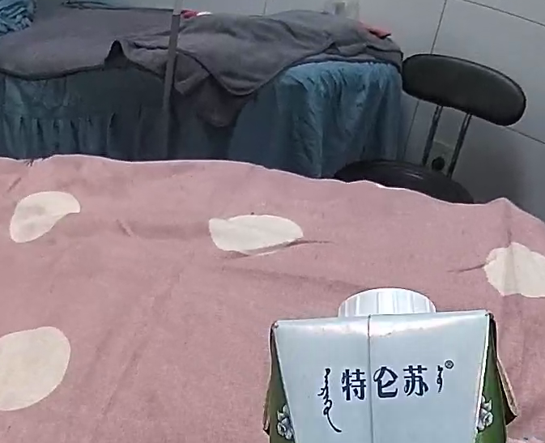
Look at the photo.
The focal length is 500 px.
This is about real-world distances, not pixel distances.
[request] Between the spot at (x=445, y=254) and the spot at (x=439, y=100), how far is it? No need to be exact. Tell me briefly.
[reply] Around 925 millimetres, point to point.
[request] Report the point-to-point distance between the spot at (x=66, y=36) and the spot at (x=227, y=87). No need to be exact. Answer in a sentence.
[reply] They're about 770 millimetres apart.
[request] In this picture, how far from the camera is the spot at (x=292, y=13)? No need to be exact. Answer in a sentence.
[reply] Its depth is about 1174 millimetres.
[request] Range to the spot at (x=445, y=254)? No need to be exact. Tell me briefly.
[reply] 340 millimetres.
[request] Is the spot at (x=227, y=87) or is the spot at (x=367, y=113) the farther one from the camera? Tell me briefly.
[reply] The spot at (x=367, y=113), by depth.
[request] How far would I have to move to get from the spot at (x=367, y=113) to the spot at (x=155, y=385) in a straight line? No need to be exact. Tell me briefly.
[reply] Around 929 millimetres, point to point.
[request] For this image, determine the depth of the spot at (x=155, y=385). No need to be exact. Tell me briefly.
[reply] 248 millimetres or so.
[request] Determine whether the spot at (x=439, y=100) is positioned at a distance of less than 2000 millimetres from the camera. (yes/no)
[reply] Yes
